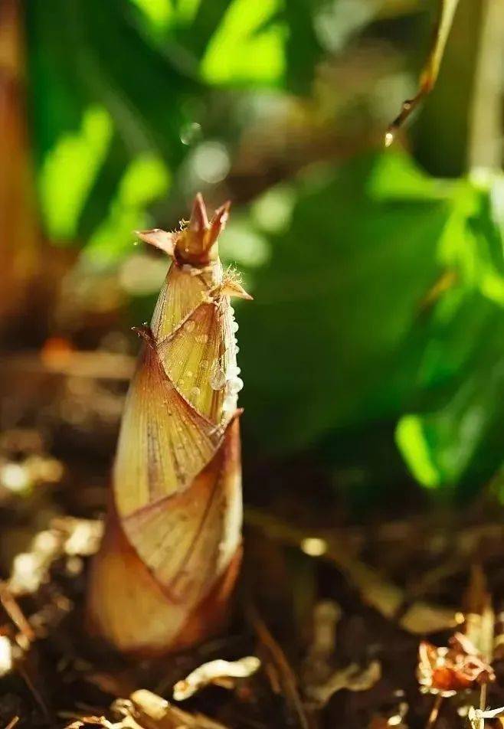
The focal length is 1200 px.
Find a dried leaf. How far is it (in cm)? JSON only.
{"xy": [214, 675], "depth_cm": 33.6}
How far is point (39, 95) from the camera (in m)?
0.420
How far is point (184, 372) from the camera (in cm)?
30.1
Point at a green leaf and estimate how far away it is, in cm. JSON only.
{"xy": [343, 301], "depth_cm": 39.8}
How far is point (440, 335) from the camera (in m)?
0.376
